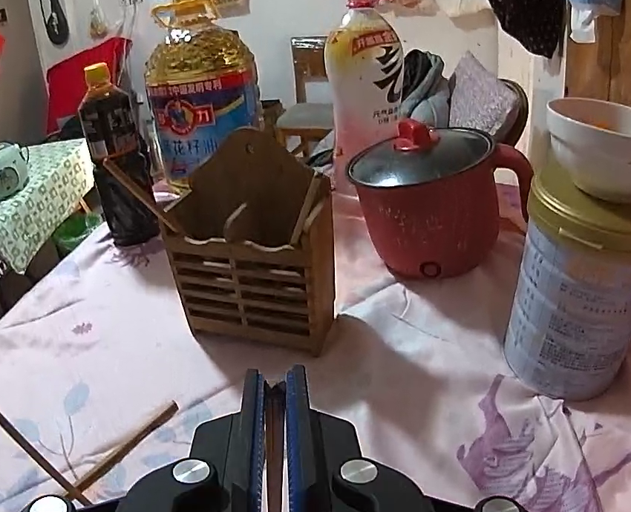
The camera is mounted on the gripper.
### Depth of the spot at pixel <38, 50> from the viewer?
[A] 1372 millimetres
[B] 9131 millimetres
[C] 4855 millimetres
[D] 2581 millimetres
D

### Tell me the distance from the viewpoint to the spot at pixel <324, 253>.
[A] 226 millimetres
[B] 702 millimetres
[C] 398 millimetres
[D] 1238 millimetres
C

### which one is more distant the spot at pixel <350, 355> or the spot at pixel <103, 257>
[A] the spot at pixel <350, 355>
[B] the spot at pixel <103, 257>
B

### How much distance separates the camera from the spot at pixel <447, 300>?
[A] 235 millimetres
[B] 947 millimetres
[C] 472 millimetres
C

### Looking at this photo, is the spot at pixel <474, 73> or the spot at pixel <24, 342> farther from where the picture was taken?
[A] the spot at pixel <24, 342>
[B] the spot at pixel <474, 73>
B

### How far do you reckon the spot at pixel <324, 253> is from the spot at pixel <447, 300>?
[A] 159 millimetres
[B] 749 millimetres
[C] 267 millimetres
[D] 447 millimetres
A

